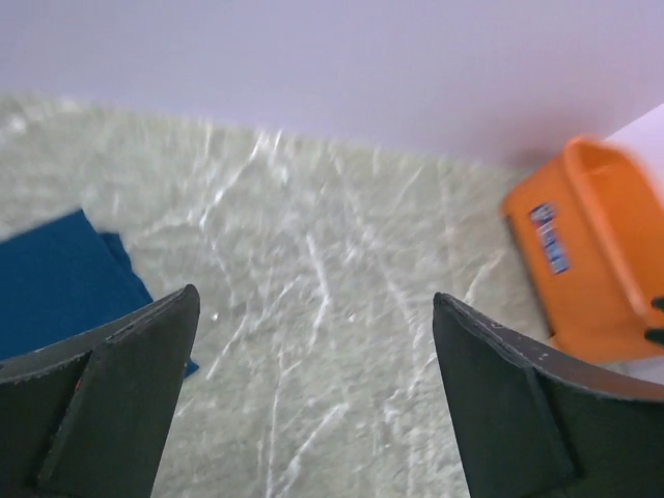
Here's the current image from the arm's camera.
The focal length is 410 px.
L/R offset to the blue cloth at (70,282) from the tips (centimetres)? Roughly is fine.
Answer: left by 25cm
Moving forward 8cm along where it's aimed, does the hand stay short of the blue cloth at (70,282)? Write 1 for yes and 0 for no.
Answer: 1
